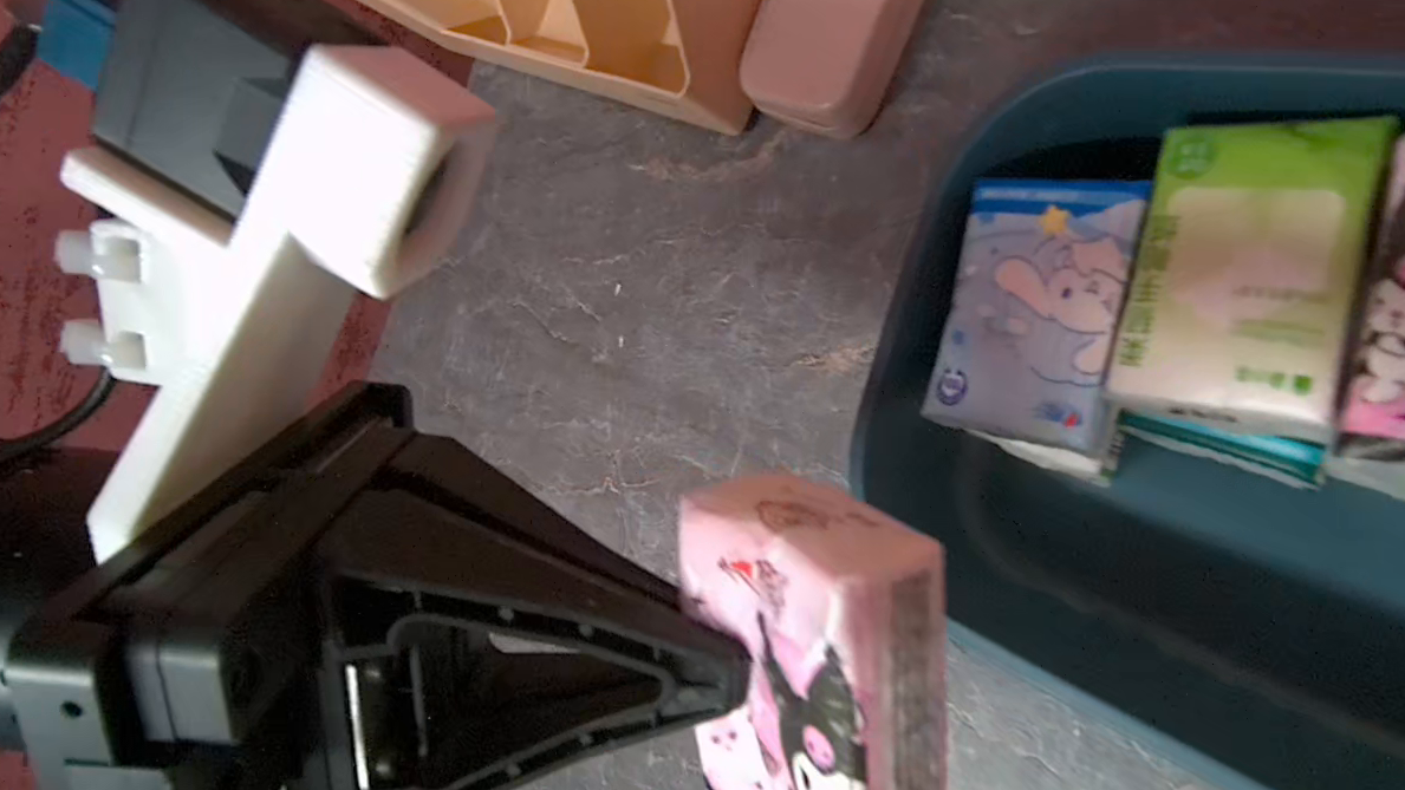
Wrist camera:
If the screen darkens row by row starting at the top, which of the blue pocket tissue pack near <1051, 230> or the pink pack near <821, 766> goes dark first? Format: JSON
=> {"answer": "the blue pocket tissue pack"}
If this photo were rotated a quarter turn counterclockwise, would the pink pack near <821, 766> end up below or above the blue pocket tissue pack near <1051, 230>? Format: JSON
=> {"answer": "below"}
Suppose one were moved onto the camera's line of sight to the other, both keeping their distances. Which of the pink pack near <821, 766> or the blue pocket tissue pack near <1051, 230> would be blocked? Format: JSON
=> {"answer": "the blue pocket tissue pack"}
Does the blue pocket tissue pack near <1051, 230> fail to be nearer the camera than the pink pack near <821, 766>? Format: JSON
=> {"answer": "yes"}
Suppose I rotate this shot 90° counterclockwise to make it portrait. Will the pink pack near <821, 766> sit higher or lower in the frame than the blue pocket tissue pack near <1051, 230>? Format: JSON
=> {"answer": "lower"}
